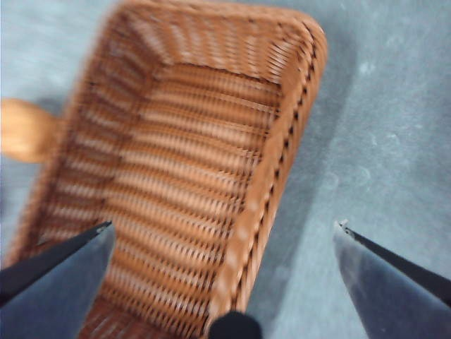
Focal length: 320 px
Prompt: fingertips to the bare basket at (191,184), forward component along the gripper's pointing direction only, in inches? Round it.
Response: 5

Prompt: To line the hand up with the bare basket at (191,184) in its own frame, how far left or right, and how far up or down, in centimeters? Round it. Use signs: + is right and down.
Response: (-3, 4)

